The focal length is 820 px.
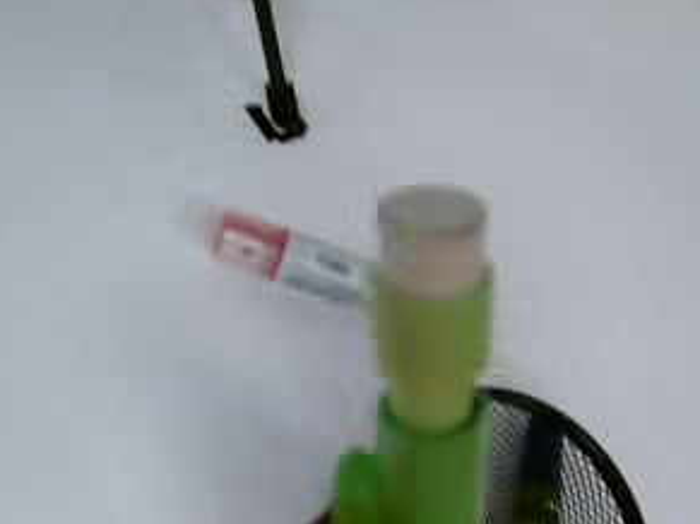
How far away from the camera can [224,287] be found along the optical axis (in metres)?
0.352

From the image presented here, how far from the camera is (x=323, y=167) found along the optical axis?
0.408 meters

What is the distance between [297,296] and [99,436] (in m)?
0.101

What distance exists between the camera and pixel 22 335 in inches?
12.29

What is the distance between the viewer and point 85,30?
40.3cm

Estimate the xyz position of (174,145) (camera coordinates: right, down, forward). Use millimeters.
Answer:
(-77, -51, 384)

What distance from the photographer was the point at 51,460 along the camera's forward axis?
0.950ft

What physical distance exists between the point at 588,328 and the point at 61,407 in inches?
9.85

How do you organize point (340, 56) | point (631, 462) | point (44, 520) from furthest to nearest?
point (340, 56), point (631, 462), point (44, 520)

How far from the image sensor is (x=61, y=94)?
37.8cm

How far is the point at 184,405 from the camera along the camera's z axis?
12.46 inches

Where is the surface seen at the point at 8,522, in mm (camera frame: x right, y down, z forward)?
(-111, 86, 274)

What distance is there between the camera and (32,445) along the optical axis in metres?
0.290

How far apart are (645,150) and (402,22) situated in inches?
6.64

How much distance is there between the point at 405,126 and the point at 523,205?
0.249 feet

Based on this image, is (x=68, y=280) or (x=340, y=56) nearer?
(x=68, y=280)

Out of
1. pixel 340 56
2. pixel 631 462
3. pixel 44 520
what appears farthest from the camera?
pixel 340 56

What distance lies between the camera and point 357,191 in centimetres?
40.7

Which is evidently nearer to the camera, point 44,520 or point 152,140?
point 44,520

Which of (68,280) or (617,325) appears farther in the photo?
(617,325)

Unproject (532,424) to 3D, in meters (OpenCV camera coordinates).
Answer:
(0.056, 0.050, 0.246)

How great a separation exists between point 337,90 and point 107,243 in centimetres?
15.5

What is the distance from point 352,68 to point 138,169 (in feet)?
0.457
